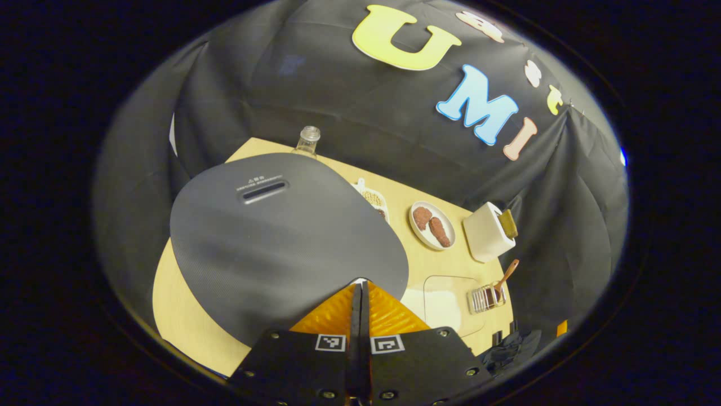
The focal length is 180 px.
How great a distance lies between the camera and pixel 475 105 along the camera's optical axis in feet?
1.660

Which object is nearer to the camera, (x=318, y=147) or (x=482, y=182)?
(x=318, y=147)

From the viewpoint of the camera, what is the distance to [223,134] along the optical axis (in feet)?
1.642

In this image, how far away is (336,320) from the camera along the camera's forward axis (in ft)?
0.302

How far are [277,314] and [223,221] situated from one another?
9.9 centimetres

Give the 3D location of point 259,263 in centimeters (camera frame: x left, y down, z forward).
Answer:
(8.1, 4.9, 12.0)

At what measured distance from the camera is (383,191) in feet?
2.241

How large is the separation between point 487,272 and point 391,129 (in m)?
0.811

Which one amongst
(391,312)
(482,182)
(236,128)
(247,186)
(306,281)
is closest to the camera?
(391,312)

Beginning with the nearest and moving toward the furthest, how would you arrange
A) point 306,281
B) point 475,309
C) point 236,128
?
point 306,281 < point 475,309 < point 236,128

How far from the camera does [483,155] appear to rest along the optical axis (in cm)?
71.9

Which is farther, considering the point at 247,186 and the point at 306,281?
the point at 247,186

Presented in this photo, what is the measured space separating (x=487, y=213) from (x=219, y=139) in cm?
118.1

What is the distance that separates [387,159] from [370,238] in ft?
1.924

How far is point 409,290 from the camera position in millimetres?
411

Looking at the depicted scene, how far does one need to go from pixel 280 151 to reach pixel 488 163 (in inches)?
38.57

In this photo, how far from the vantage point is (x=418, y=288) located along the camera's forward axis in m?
0.428

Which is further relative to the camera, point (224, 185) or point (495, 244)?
point (495, 244)

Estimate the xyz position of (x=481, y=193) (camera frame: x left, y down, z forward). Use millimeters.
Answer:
(-750, -106, 948)

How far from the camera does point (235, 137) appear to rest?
53.1cm

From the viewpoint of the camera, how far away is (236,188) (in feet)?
0.487

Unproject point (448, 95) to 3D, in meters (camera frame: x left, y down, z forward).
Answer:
(-0.318, -0.473, 0.487)

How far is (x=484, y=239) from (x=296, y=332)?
2.509 ft
